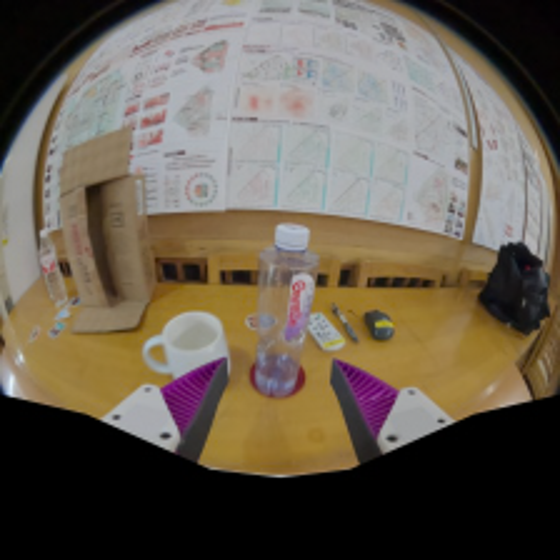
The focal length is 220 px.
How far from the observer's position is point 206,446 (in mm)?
200

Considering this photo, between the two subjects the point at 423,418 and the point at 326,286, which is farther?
the point at 326,286

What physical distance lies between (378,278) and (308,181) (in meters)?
0.373

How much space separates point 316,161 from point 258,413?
54.0 cm

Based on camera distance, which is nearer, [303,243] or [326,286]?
[303,243]

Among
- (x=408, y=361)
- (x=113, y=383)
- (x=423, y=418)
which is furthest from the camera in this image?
(x=408, y=361)

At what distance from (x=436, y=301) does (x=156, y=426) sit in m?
0.744

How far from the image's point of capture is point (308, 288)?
201 mm

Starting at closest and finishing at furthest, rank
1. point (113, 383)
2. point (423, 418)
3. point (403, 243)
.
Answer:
point (423, 418)
point (113, 383)
point (403, 243)

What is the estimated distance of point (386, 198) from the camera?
53.0cm

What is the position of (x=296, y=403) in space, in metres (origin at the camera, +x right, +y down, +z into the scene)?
(0.023, 0.180, 0.279)

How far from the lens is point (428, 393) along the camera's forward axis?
0.902 feet

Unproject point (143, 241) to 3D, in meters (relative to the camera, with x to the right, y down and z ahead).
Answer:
(-0.317, -0.088, 0.431)

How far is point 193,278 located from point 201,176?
31.0 cm

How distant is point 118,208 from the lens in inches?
13.60

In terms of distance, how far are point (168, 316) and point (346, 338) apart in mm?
377

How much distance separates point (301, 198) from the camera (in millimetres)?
524

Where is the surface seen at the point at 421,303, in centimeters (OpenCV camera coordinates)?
(41.7, 7.3, 54.7)

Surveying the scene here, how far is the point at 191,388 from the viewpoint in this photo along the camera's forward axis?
4.14 inches

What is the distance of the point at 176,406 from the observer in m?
0.086

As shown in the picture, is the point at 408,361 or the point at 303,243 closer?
the point at 303,243

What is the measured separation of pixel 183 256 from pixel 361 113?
0.640 meters

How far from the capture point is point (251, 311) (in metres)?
0.479
